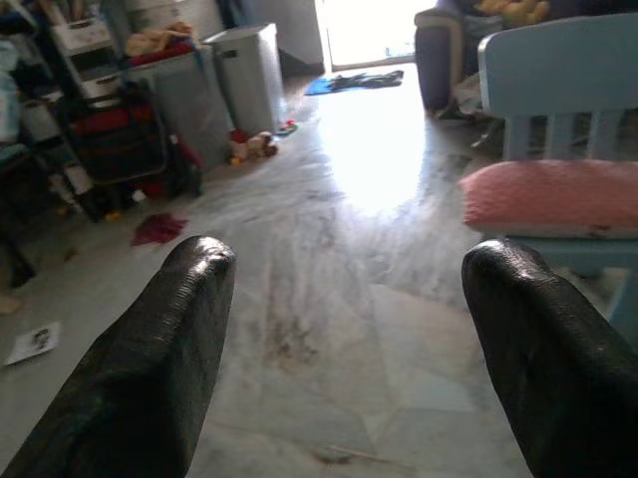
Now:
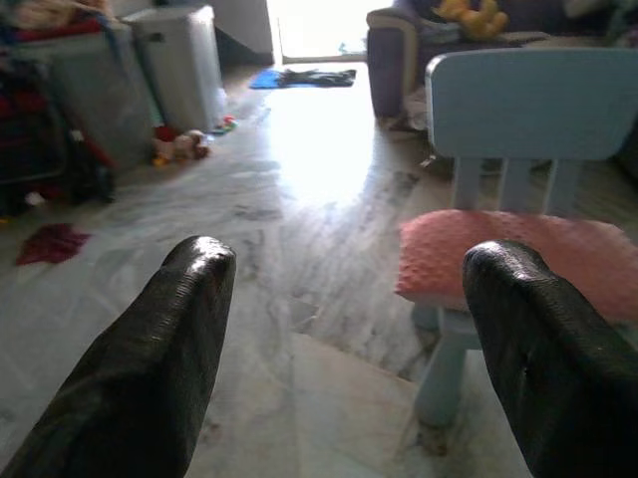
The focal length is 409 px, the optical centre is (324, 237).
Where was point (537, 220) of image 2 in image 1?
[582, 163]
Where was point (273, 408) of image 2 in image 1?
[360, 338]
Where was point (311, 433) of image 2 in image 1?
[394, 355]
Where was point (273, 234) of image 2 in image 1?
[343, 210]
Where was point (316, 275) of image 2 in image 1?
[385, 240]
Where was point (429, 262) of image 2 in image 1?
[489, 199]
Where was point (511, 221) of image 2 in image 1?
[559, 165]
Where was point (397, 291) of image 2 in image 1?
[465, 221]
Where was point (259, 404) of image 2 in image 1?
[348, 335]
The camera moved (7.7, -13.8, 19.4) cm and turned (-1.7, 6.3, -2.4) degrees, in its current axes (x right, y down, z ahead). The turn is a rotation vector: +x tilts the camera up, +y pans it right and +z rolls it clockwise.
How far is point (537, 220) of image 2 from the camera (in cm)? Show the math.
In image 1: (582, 163)
Lens distortion: small
Corrected for the turn = (582, 163) rotated by (1.7, -6.3, 2.4) degrees = (527, 165)
Disparity in y = 165 - 220 = -55 px
Pixels from centre = 165 - 237 = -72 px
Depth = (focal length * move down - pixels from centre * move ahead) / disparity = (409 * (-13.8) - (-72) * 19.4) / (-55) = (-5644.2 - (-1396.8)) / (-55) = -4247.4 / (-55) = 77.2 cm
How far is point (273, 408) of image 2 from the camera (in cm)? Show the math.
In image 1: (360, 338)
Lens distortion: small
Corrected for the turn = (360, 338) rotated by (1.7, -6.3, 2.4) degrees = (311, 325)
Disparity in y = 325 - 408 = -83 px
Pixels from centre = 325 - 237 = 88 px
Depth = (focal length * move down - pixels from centre * move ahead) / disparity = (409 * (-13.8) - 88 * 19.4) / (-83) = (-5644.2 - 1707.2) / (-83) = -7351.4 / (-83) = 88.6 cm
